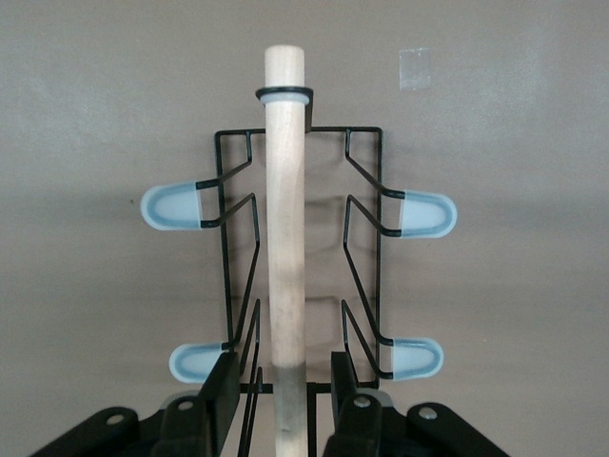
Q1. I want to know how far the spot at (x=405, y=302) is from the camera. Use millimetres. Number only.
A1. 319

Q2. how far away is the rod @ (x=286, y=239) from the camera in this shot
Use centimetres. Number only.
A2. 13.2

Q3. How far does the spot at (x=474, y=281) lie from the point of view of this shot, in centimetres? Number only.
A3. 31.5

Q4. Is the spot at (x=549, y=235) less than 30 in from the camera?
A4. Yes

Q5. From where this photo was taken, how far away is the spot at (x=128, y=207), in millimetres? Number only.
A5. 306

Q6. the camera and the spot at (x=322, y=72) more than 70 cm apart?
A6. No

